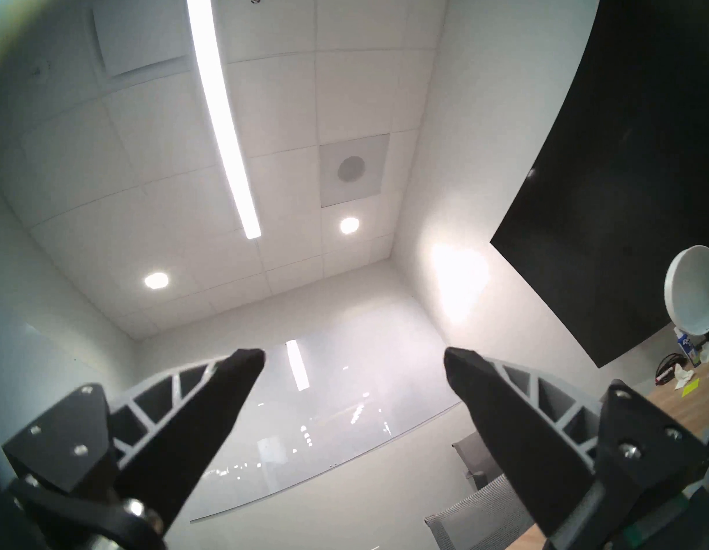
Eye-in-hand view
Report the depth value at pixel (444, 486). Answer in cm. 213.5
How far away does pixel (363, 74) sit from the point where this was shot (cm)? 175.6
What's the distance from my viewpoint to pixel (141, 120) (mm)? 1391
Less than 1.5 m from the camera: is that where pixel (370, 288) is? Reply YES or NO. NO.
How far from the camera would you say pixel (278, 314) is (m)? 3.034
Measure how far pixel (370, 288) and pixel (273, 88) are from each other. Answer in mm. 2249
